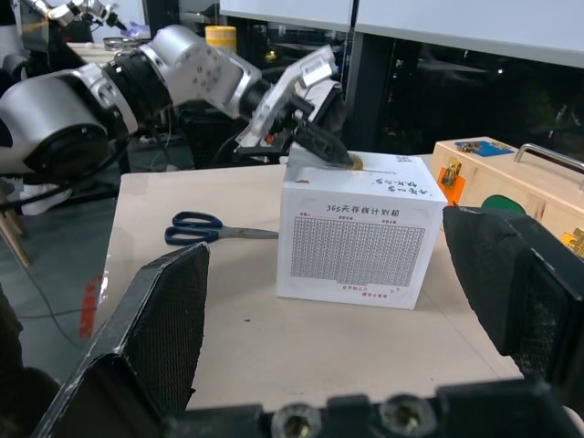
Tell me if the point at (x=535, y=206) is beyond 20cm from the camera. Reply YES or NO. YES.
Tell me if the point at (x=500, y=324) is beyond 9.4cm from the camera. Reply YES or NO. NO.
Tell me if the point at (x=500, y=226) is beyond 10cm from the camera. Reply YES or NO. NO.
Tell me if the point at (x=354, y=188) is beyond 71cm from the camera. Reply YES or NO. NO.
